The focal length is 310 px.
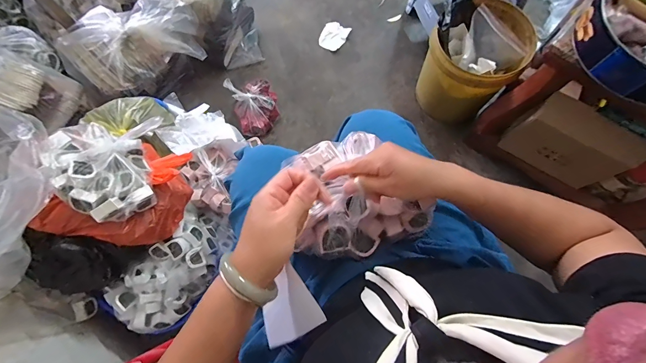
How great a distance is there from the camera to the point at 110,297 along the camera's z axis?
0.74 meters

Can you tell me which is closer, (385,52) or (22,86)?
(22,86)

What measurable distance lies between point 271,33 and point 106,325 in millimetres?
1139

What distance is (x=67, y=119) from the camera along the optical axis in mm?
988

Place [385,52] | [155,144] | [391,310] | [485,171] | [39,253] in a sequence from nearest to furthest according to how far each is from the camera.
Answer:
[391,310] → [39,253] → [155,144] → [485,171] → [385,52]

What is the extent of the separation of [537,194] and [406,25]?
108.4 cm

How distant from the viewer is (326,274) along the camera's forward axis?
1.555 feet

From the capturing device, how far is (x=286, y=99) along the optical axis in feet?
3.83

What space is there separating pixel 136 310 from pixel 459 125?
1.08 m

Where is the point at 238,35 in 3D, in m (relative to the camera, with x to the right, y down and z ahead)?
(-0.331, -0.575, 1.216)

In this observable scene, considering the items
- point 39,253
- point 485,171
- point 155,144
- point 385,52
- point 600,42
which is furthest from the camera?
point 385,52

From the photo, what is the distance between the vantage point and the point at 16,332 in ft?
2.04

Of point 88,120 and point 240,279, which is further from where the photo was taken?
point 88,120

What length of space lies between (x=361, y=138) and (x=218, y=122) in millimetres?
614

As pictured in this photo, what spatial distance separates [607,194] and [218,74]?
1.36 meters

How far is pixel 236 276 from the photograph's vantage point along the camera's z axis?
30.2 cm

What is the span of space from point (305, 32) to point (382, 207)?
1048 millimetres

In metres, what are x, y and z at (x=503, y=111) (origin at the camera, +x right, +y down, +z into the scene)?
(0.525, -0.204, 0.900)

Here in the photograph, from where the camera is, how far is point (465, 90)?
2.959ft

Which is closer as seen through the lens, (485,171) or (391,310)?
(391,310)

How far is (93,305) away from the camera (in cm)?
79.8

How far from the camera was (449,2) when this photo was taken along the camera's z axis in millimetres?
890

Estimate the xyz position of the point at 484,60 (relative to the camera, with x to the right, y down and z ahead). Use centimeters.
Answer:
(49.1, -36.8, 94.1)
